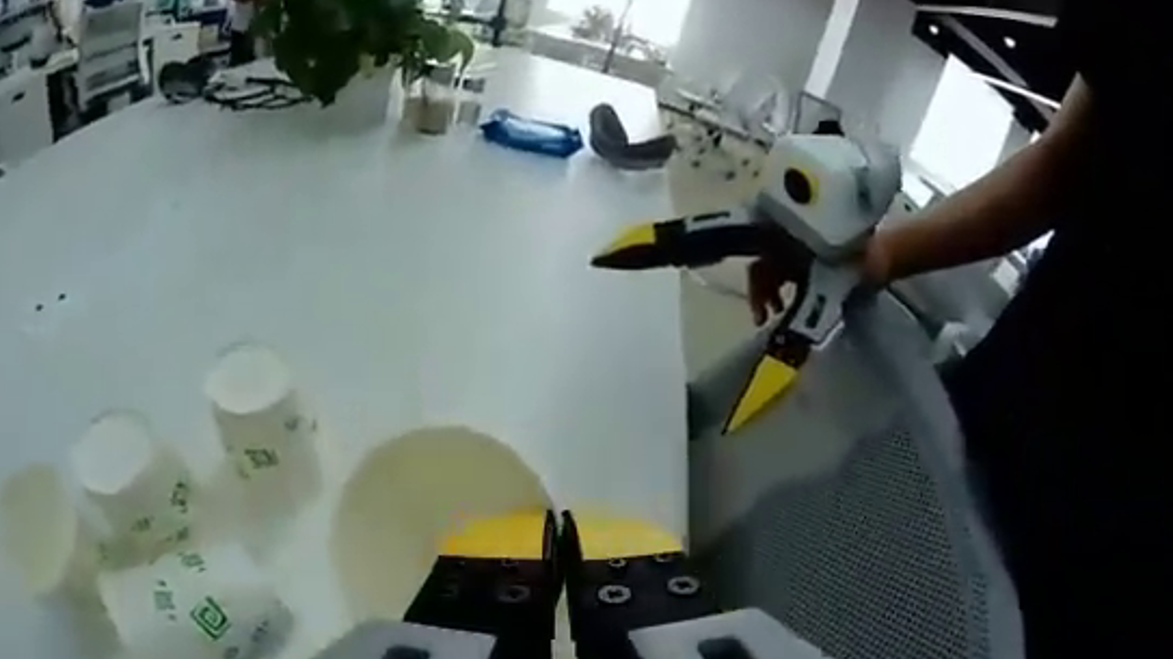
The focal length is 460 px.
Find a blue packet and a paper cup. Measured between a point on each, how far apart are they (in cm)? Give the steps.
Blue packet: at (538, 137), depth ≈ 75.7 cm
Paper cup: at (223, 608), depth ≈ 12.2 cm
Gap in the image plane ≈ 42.0 cm
Depth gap = 75.7 - 12.2 = 63.5 cm
Total distance = sqrt(gap in the image plane^2 + depth gap^2) = sqrt(42.0^2 + 63.5^2) = 76.1 cm
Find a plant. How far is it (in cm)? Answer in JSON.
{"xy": [333, 24], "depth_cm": 52.2}
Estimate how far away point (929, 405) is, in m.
0.210
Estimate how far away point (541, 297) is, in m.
0.444
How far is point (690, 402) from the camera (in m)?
0.383
